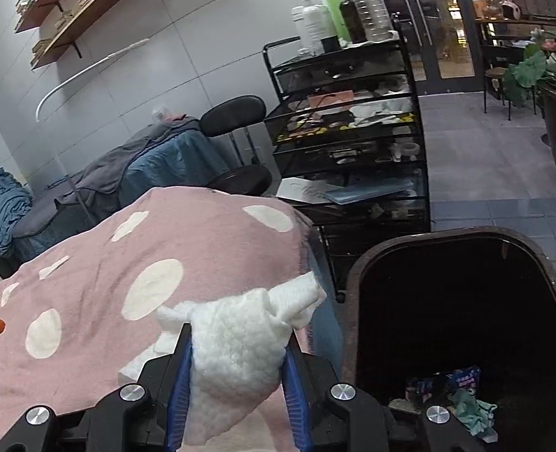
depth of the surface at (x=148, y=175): 103.1 cm
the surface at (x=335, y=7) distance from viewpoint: 71.0 cm
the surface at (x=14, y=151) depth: 221.2 cm
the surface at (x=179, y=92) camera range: 140.9 cm
